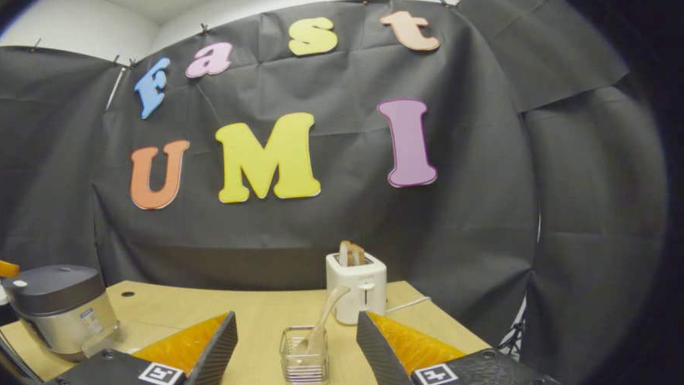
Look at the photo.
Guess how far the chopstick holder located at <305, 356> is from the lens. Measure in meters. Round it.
Roughly 0.27 m.

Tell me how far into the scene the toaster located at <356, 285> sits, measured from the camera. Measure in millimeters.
Roughly 510 mm.

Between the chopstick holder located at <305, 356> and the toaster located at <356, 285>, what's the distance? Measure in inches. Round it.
Roughly 10 in.

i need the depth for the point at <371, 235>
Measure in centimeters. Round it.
Roughly 75 cm.

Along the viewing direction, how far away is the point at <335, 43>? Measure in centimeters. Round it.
Roughly 81 cm.

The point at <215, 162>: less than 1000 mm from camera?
Yes.

